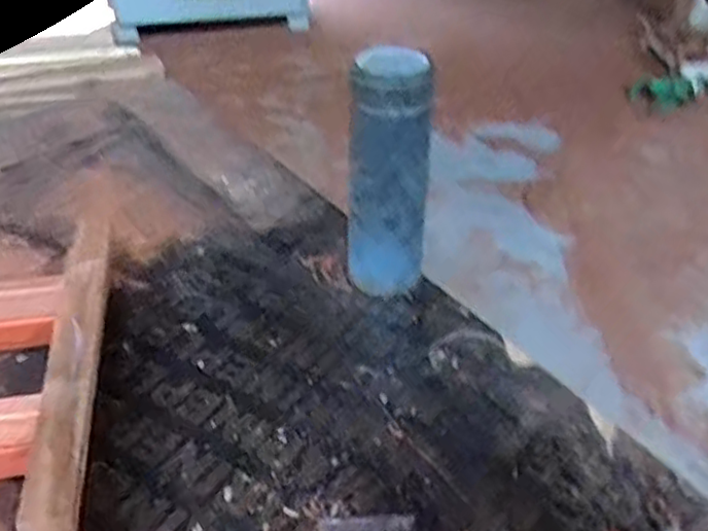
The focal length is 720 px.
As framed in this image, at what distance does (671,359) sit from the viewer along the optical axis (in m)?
1.550

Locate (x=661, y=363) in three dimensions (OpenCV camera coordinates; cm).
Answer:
(67.9, 21.7, 158.5)

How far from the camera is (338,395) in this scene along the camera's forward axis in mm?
561

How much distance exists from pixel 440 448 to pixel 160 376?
23.2 centimetres

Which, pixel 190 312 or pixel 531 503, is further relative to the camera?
pixel 190 312

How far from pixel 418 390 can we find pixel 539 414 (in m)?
0.094

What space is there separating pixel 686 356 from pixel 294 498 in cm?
125.7

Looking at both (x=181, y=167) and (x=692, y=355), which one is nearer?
(x=181, y=167)

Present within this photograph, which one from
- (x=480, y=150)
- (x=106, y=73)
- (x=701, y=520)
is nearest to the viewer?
(x=701, y=520)

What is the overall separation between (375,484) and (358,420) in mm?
58

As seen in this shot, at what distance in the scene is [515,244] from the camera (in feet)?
5.943

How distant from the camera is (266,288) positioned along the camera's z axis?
2.203 feet

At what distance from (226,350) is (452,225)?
1265 mm

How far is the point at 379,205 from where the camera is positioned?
0.602 meters

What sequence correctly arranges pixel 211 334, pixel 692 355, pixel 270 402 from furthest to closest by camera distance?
1. pixel 692 355
2. pixel 211 334
3. pixel 270 402

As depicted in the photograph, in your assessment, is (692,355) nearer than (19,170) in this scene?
No

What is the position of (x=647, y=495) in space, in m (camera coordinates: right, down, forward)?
(0.200, 0.157, 0.488)

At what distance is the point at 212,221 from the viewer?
0.755 metres

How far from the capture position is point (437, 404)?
55.5 cm

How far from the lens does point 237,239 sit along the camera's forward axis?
733mm

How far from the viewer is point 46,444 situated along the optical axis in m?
0.447

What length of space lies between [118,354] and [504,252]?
1334 mm

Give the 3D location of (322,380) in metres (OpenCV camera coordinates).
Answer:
(-0.025, 0.092, 0.575)
